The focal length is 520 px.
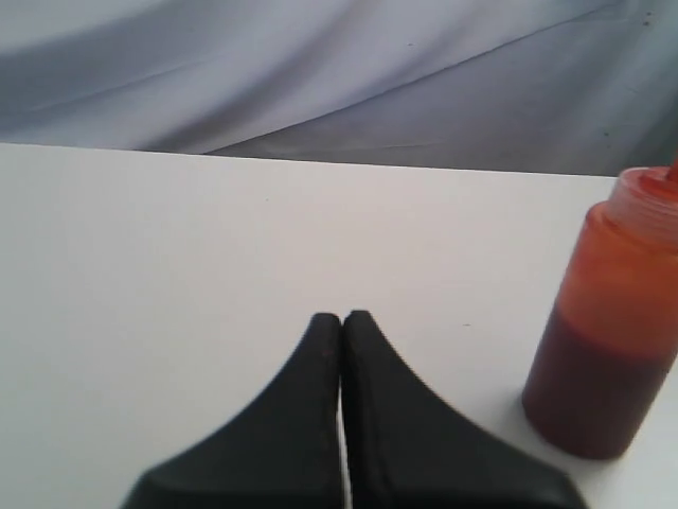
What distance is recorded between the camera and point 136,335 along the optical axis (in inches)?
15.00

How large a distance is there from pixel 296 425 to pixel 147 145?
1.071 metres

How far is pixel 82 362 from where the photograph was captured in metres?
0.358

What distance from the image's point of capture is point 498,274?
1.539ft

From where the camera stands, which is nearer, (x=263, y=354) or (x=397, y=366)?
(x=397, y=366)

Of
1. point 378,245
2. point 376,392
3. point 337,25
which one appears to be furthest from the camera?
point 337,25

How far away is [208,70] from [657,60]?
40.52 inches

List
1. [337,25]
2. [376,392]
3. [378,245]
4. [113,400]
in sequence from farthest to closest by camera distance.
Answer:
[337,25], [378,245], [113,400], [376,392]

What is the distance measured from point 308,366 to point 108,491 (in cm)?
24.8

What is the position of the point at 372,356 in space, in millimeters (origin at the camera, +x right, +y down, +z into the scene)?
(7, 23, 97)

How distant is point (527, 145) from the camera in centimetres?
127.2

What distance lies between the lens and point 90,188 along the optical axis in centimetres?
57.4

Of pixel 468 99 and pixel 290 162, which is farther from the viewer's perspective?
pixel 468 99

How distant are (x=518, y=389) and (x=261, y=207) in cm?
31.4

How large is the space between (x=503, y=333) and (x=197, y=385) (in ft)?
0.748

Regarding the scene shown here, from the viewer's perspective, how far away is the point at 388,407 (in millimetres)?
77

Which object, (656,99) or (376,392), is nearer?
(376,392)

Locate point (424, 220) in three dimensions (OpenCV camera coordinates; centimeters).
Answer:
(9.2, -1.2, 54.8)

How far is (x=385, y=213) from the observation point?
555mm

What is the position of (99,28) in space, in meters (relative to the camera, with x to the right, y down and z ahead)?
(-0.411, -0.350, 0.910)

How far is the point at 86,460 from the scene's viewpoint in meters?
0.295

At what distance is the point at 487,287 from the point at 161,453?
286mm

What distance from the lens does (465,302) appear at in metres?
0.431
